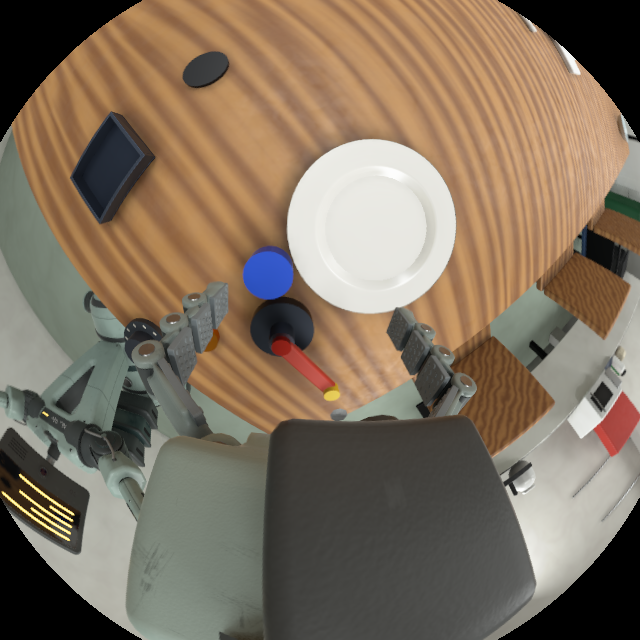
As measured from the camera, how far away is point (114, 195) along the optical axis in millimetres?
177

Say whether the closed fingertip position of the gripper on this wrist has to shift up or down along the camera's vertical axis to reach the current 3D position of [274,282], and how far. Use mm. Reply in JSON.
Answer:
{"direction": "up", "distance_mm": 41}

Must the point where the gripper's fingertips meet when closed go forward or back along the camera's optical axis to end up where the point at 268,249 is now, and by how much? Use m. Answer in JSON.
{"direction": "forward", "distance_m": 0.119}

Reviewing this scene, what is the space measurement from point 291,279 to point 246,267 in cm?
6.1

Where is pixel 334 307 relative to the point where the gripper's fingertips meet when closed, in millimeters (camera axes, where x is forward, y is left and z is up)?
(201, -28, 12)

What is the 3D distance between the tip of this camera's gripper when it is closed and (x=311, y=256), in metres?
0.158

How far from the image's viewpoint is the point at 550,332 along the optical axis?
5.865 feet

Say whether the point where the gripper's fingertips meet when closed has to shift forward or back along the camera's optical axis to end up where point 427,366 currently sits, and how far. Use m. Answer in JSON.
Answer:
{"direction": "back", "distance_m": 0.042}

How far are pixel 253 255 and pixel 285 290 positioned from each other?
63 mm

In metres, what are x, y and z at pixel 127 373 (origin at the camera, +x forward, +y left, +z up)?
(0.585, 0.720, -0.200)

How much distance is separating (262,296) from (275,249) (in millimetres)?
65

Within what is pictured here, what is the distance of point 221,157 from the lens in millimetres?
213

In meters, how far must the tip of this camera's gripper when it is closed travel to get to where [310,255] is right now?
0.158

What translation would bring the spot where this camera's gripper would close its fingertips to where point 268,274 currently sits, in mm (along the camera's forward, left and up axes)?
(124, 61, 50)

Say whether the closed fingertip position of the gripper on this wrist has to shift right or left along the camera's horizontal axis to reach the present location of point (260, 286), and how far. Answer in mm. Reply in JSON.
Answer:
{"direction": "left", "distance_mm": 73}

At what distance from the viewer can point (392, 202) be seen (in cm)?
26.8

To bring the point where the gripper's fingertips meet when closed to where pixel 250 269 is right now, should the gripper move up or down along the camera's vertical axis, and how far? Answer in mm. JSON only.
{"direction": "up", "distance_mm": 56}

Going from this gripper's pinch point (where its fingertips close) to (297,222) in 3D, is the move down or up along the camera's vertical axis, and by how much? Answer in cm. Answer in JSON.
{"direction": "up", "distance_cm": 11.6}

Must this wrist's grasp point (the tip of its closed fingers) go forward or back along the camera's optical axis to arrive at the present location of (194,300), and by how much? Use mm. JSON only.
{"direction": "back", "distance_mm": 43}

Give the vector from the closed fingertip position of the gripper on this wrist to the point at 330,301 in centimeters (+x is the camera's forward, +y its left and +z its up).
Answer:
(17.5, -2.1, 1.9)
